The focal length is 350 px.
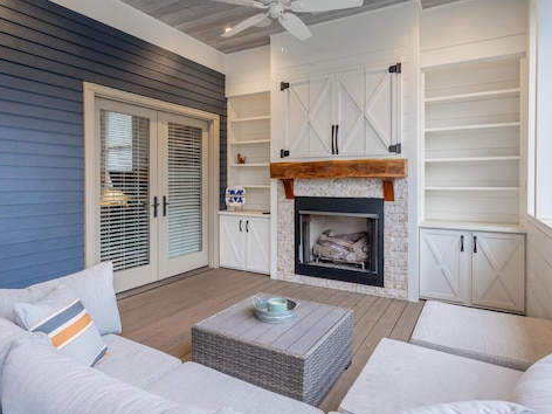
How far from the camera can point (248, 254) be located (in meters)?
5.17

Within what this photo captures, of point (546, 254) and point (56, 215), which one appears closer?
point (546, 254)

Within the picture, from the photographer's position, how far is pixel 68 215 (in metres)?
3.47

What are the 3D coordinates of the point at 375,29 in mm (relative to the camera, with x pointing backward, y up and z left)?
(-3993, 2057, -1156)

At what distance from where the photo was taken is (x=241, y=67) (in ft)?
17.4

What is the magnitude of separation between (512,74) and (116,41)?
442cm

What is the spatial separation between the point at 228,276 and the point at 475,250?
306 centimetres

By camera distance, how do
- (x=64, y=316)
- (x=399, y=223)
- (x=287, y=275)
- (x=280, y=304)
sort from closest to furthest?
(x=64, y=316), (x=280, y=304), (x=399, y=223), (x=287, y=275)

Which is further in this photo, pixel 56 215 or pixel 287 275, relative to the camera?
pixel 287 275

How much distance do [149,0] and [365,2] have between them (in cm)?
242

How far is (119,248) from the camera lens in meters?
4.20

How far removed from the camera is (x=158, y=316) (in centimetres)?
351

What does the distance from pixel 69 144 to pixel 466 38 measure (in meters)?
4.31

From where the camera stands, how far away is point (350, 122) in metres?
4.20

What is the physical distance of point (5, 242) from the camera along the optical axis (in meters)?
3.01

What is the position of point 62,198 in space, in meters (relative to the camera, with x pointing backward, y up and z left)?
(-3.41, 0.09, 2.09)

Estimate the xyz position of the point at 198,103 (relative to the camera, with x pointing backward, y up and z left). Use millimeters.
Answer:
(-4964, 1491, 1117)

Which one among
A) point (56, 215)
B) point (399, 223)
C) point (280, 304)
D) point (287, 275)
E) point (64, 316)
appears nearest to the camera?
point (64, 316)

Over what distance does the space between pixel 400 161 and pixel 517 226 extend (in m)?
1.36

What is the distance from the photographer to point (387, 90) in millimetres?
3952

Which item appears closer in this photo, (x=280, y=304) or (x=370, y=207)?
(x=280, y=304)

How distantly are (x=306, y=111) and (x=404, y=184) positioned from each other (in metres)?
1.49

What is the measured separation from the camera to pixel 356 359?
8.79 ft
